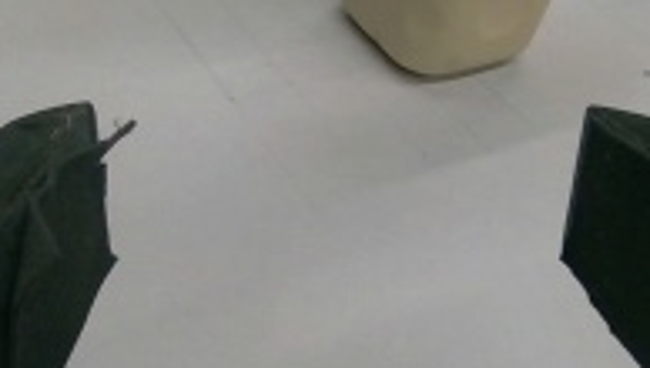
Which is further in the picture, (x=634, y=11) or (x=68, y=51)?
(x=634, y=11)

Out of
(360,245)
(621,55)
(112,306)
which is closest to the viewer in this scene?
(112,306)

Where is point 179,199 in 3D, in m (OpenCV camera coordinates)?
(-0.054, 0.006, 0.267)

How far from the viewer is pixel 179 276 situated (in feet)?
0.797

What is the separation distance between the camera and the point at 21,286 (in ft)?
0.257

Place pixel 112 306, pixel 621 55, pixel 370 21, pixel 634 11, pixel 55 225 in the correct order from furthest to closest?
pixel 634 11
pixel 621 55
pixel 370 21
pixel 112 306
pixel 55 225

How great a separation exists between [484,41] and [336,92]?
72 mm

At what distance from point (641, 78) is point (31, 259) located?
1.200 feet

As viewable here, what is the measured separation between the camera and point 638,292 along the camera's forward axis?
0.094m

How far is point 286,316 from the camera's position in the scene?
0.240 meters

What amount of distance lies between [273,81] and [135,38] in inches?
2.63

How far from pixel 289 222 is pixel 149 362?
0.076 meters

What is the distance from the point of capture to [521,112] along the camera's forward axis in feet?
1.127

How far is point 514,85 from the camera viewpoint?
35.7 centimetres

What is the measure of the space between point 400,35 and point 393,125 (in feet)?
0.141

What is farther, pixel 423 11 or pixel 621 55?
pixel 621 55

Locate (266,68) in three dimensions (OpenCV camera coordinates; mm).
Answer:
(-27, -52, 332)

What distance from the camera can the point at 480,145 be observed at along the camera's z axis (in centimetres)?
32.1

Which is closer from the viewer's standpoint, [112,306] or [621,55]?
[112,306]

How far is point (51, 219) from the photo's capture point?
8.7 centimetres

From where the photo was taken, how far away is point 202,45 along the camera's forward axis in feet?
1.101

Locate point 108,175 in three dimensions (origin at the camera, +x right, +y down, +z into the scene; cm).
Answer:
(-8.1, -0.3, 26.9)

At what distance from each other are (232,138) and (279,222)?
0.047 metres
